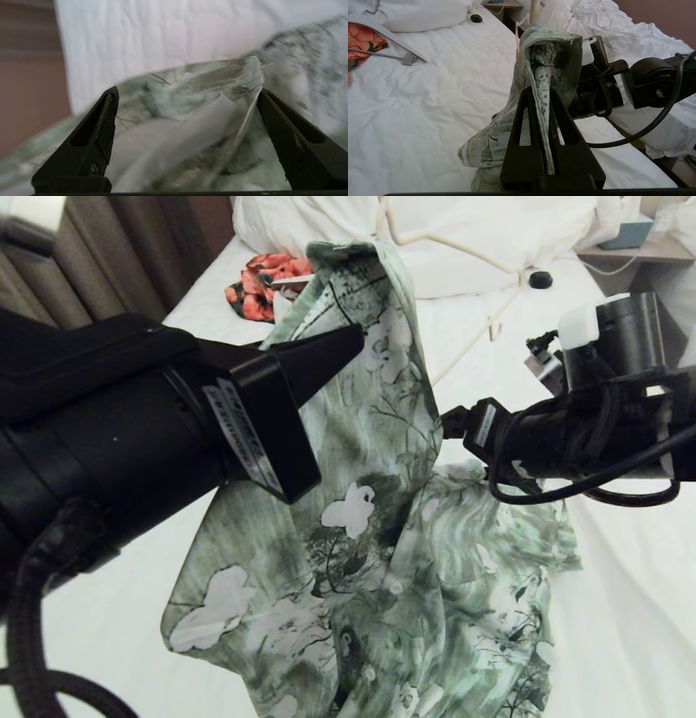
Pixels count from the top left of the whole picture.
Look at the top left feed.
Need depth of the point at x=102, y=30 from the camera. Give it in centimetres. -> 44.0 centimeters
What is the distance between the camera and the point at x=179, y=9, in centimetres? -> 26.9 centimeters
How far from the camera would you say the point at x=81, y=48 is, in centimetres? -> 53.8 centimeters
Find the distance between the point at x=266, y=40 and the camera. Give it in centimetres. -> 18.8 centimeters
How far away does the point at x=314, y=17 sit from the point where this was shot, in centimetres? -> 15.9 centimeters
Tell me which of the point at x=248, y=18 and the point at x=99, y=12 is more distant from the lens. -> the point at x=99, y=12
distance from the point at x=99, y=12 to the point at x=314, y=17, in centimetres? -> 45.3 centimeters
